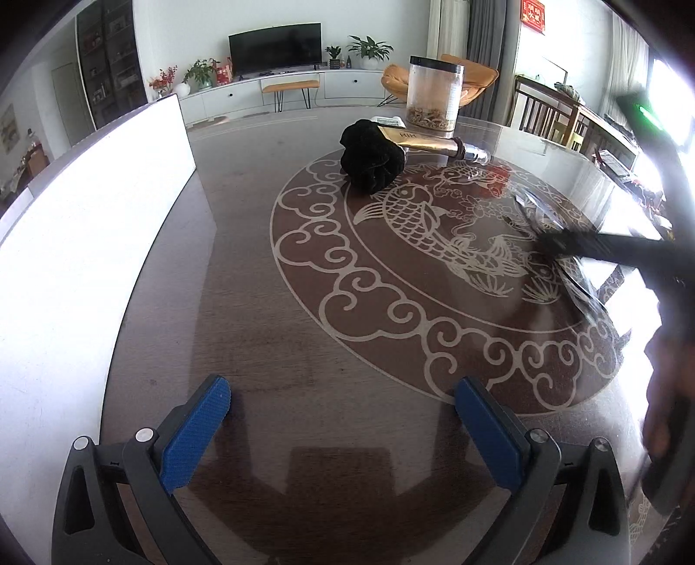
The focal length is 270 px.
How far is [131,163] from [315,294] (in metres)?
0.170

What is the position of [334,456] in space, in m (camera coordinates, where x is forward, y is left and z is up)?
(0.096, 0.003, -0.065)

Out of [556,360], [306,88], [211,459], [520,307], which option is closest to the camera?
[211,459]

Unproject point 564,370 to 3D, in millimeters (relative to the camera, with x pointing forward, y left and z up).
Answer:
(114, -133, -42)

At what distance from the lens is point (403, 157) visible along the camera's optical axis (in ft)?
0.616

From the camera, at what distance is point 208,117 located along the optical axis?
1947 mm

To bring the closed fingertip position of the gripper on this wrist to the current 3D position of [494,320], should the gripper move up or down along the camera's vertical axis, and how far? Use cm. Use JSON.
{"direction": "up", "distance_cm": 2.2}

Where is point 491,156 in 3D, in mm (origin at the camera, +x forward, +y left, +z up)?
(288, -207, 197)

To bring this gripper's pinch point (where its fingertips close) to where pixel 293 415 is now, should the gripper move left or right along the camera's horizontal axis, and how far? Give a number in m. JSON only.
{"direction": "left", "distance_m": 0.021}

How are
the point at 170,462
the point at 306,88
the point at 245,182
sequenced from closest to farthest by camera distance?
the point at 170,462 → the point at 245,182 → the point at 306,88

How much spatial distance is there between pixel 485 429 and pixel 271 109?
2.787 m

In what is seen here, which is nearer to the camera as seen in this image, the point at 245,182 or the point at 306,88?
the point at 245,182

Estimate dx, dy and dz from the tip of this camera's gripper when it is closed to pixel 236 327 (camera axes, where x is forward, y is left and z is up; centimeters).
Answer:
(0.2, 5.5, 2.0)

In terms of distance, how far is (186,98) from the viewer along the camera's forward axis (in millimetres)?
1718

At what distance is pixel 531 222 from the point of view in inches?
7.72

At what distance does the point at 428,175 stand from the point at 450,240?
0.099m

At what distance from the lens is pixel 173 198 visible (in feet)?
0.675

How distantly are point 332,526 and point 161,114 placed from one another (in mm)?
311

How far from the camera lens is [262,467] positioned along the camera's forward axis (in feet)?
0.302

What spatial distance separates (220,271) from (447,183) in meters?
0.214

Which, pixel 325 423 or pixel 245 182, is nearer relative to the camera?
pixel 325 423

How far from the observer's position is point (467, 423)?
0.092 meters

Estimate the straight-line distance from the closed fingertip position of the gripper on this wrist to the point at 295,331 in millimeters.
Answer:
30

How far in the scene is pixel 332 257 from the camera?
162 mm

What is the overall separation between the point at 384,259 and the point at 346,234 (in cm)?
3.2

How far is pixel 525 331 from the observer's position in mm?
131

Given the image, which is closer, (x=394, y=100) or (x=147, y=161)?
(x=147, y=161)
